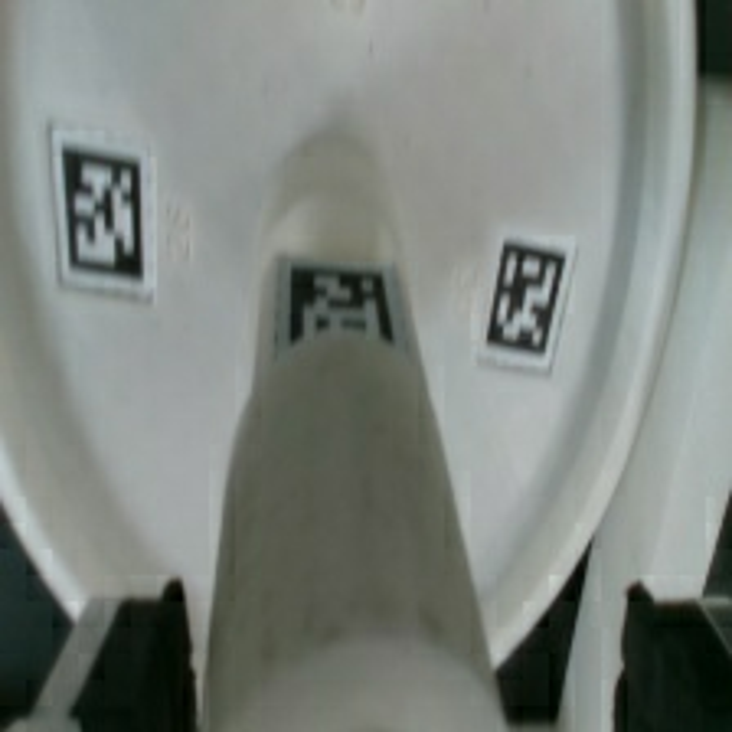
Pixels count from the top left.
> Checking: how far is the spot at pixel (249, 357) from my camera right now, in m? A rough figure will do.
That's 0.16 m.
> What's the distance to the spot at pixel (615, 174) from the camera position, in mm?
Roughly 152 mm from the viewpoint.
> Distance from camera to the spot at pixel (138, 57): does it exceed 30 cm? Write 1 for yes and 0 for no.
0
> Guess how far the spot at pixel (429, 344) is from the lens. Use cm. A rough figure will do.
The depth is 16 cm.
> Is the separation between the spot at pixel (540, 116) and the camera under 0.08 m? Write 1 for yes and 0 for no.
0
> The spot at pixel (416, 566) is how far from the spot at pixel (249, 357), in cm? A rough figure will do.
Roughly 10 cm.
